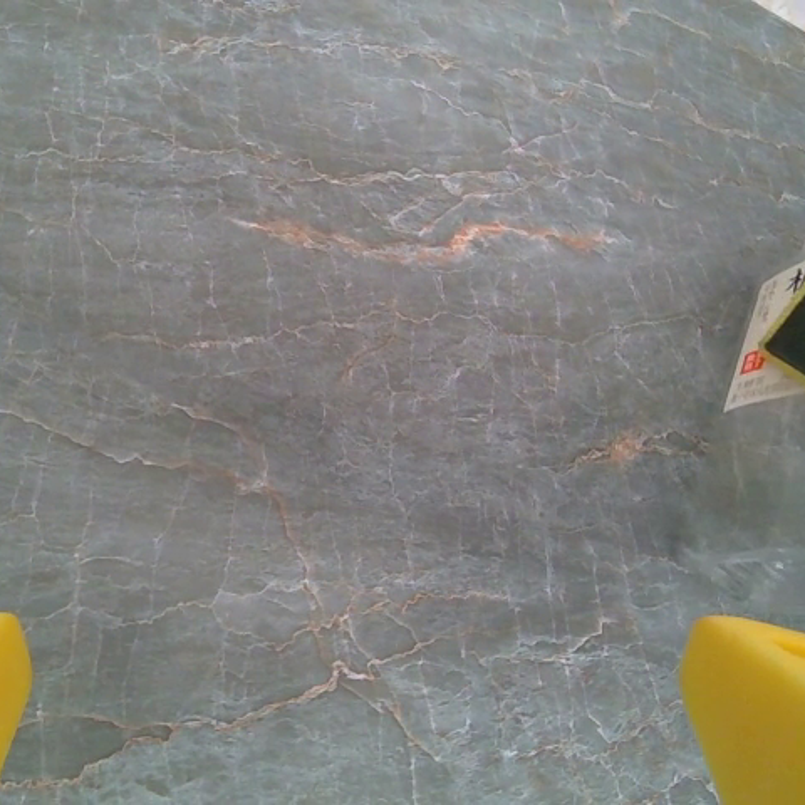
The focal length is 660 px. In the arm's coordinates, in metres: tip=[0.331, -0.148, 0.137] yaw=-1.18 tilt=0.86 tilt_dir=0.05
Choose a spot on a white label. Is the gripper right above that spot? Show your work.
White label: at (758, 381)
Where the gripper would land: (215, 644)
Gap right in the image ≈ 0.217 m
Gap up in the image ≈ 0.102 m
Image right, in the arm's axes = (cos(yaw), sin(yaw)) = (cos(-1.18), sin(-1.18)) = (0.381, -0.925)
Image up, in the arm's axes = (-sin(yaw), cos(yaw)) = (0.925, 0.381)
Move = gap right × image right + gap up × image up = 0.217 × (0.381, -0.925) + 0.102 × (0.925, 0.381) = (0.177, -0.162) m
Target = tip + move = (0.331, -0.148) + (0.177, -0.162) = (0.508, -0.310) m
Distance to move = √(0.177² + (-0.162)²) = 0.240 m
Lined up (within 0.02 m)? 0.240 ≥ 0.02, so no
